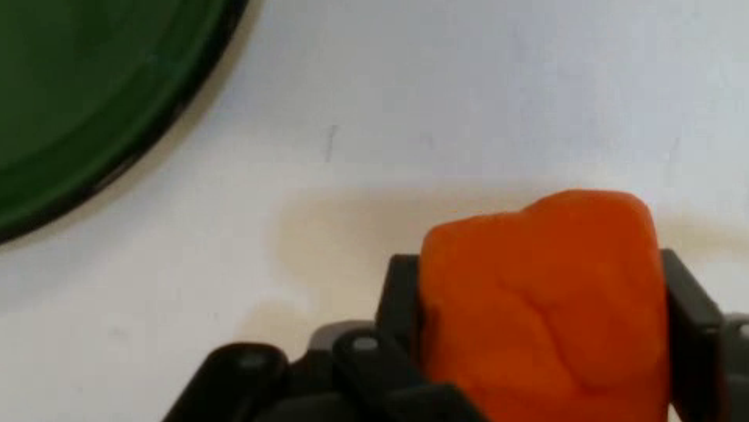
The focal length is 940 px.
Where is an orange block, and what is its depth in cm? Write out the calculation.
Location: (542, 297)
Endpoints: (425, 328), (665, 317)
Apparent size = sqrt((665 - 425)^2 + (328 - 317)^2) = 240 px
Real size: about 3.9 cm
Depth = focal length * real size / apparent size = 940 * 3.9 / 240 = 15.3 cm
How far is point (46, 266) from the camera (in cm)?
27.7
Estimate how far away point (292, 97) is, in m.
0.267
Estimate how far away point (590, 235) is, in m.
0.163
